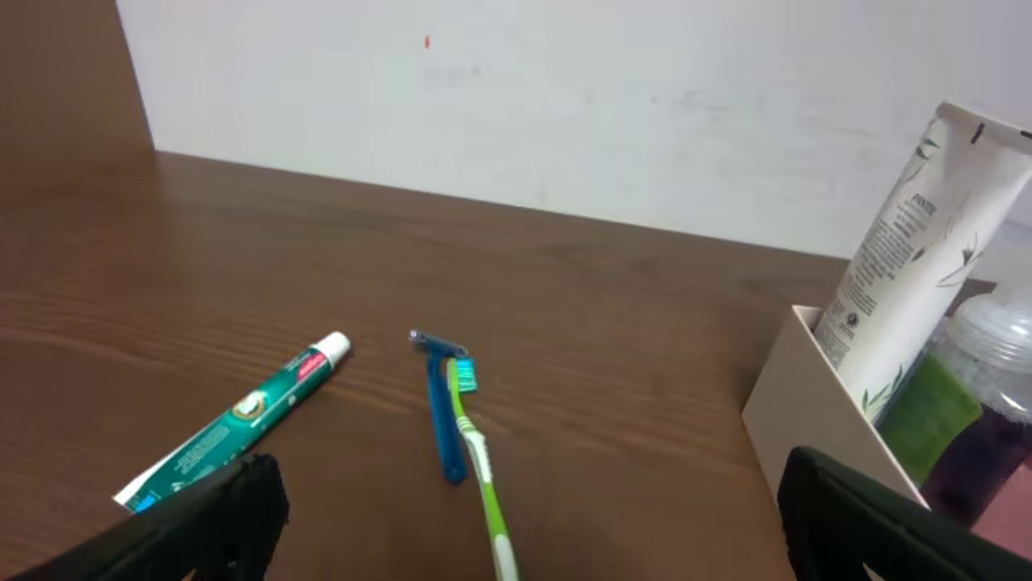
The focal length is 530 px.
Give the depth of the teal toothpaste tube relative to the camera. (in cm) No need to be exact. 28cm
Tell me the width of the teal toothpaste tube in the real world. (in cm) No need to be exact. 2cm
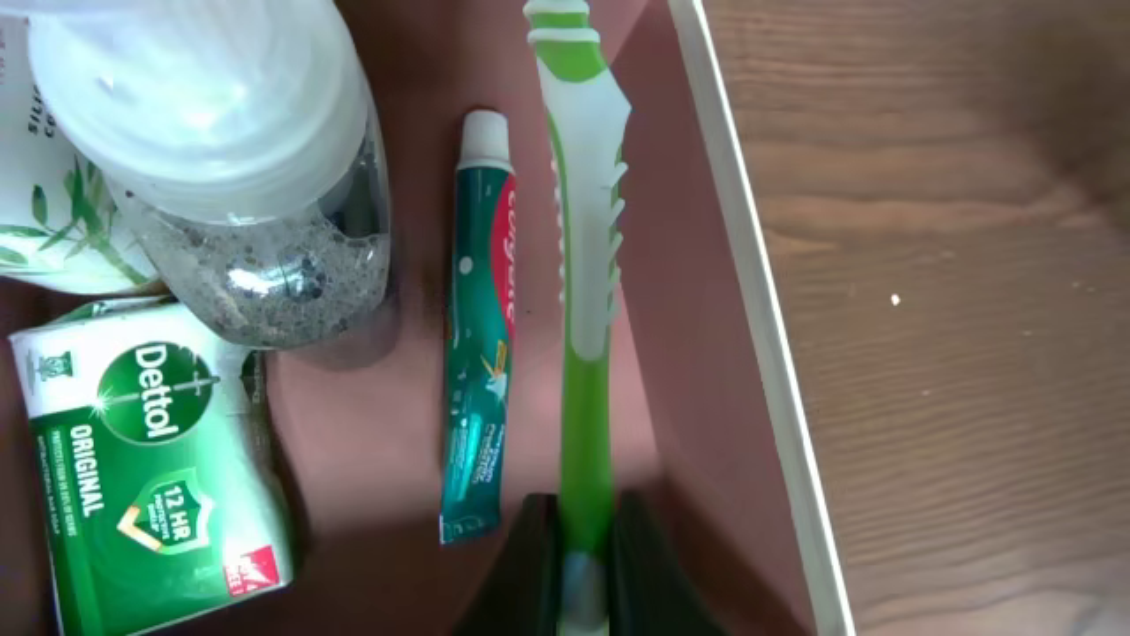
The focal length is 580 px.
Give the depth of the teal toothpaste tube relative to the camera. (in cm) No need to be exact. 19cm
